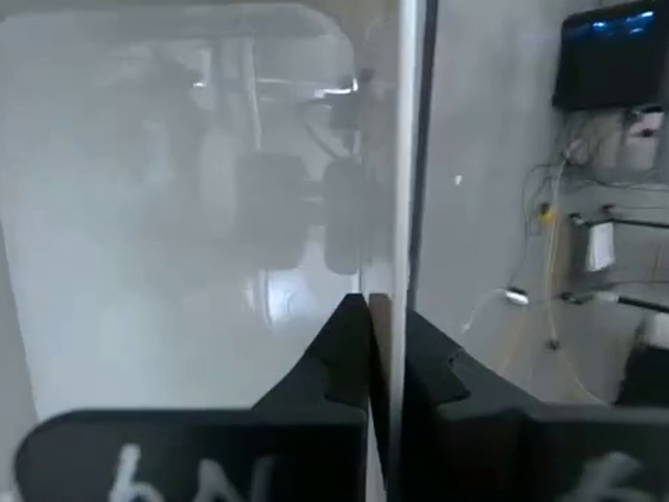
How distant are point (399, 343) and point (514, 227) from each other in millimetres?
2458

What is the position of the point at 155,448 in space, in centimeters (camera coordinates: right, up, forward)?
(-1.4, -1.5, 3.3)

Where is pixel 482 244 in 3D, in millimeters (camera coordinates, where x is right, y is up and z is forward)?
(704, 30, 2178)

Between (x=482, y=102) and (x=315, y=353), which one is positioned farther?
(x=482, y=102)

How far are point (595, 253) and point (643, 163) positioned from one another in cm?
62.0

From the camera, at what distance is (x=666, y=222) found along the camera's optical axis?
131.81 inches

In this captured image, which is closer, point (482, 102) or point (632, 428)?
point (632, 428)

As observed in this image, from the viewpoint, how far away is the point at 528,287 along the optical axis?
257.3 centimetres

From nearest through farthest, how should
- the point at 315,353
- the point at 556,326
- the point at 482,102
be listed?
1. the point at 315,353
2. the point at 482,102
3. the point at 556,326

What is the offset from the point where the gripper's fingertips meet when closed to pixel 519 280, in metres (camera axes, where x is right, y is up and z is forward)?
(0.993, -0.144, 2.376)

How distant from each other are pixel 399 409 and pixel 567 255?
10.282 ft

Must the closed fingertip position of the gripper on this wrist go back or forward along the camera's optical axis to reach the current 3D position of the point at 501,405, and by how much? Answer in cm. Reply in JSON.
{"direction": "back", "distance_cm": 4.8}

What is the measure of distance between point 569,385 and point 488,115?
2.189 m

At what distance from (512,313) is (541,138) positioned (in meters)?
0.938

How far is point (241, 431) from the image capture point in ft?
0.111

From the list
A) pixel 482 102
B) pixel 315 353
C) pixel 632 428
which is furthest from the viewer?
pixel 482 102

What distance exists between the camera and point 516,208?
91.88 inches

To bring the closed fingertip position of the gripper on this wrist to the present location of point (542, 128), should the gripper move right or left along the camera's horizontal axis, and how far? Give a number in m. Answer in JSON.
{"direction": "right", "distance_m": 1.077}

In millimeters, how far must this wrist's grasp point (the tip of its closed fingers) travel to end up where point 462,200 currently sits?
1985

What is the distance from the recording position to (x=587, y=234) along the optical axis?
9.654 ft

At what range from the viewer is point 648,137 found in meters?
2.814

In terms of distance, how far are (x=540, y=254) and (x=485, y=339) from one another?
24.95 inches

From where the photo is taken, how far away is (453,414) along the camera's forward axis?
58mm

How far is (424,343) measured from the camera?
8.1 cm

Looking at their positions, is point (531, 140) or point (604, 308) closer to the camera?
point (531, 140)

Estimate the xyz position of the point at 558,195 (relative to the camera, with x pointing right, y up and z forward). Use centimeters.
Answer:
(128.3, 31.7, 263.6)

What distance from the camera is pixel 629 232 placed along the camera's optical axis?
3.310 meters
